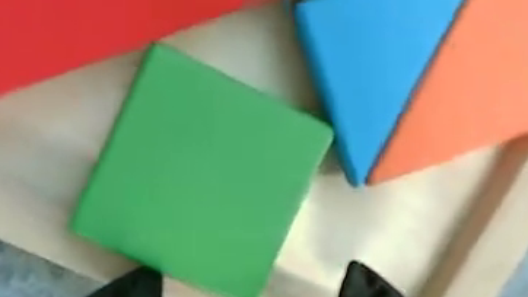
Knock the green square at (206, 166) into the small blue triangle at (372, 32): which way does the small blue triangle at (372, 32) go on camera, right or left? -> Right.
Rejecting the object shown higher in the frame, which of the green square at (206, 166) or the small blue triangle at (372, 32) would be chosen? -> The green square.
Would the small blue triangle at (372, 32) sit on the left once the photo is rotated through 180 degrees? -> Yes.
